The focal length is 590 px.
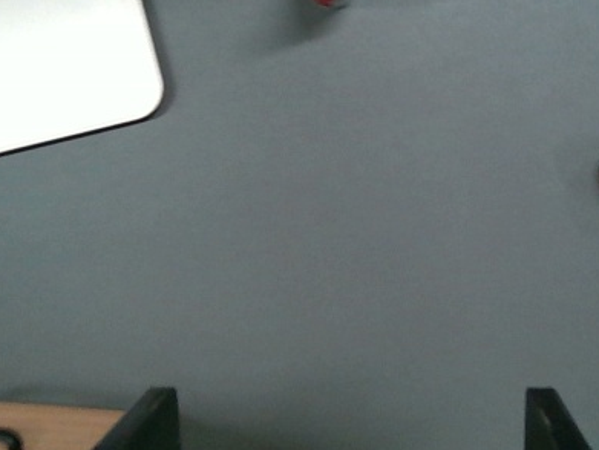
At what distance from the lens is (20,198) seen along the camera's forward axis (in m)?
0.69

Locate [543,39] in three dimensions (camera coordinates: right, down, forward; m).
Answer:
(0.260, -0.200, 0.595)

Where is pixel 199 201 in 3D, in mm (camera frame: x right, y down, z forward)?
(-106, -27, 667)

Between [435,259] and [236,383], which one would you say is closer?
[435,259]

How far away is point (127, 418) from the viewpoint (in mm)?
132

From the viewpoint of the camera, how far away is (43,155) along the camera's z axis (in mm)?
680

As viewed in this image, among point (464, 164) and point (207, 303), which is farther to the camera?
point (207, 303)

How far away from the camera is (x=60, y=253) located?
69.4 cm

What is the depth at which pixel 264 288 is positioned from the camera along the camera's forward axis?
673mm

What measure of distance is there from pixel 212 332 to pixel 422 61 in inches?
14.93

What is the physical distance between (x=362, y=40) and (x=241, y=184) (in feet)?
0.67

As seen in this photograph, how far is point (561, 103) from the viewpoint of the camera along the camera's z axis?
0.60 meters

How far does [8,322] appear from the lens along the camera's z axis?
712 mm

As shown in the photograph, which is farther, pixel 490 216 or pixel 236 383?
pixel 236 383

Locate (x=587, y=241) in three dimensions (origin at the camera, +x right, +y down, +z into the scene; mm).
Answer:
(319, 19, 621)

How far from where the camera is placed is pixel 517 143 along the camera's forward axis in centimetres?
61.5

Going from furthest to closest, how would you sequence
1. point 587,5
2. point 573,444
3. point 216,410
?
point 216,410
point 587,5
point 573,444

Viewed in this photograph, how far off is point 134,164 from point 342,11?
0.918 ft

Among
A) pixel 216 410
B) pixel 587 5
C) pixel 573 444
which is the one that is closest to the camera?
pixel 573 444

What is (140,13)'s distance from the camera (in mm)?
643

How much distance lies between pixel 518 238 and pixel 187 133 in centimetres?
38.0

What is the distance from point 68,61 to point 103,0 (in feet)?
0.25

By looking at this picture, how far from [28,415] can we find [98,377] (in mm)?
78
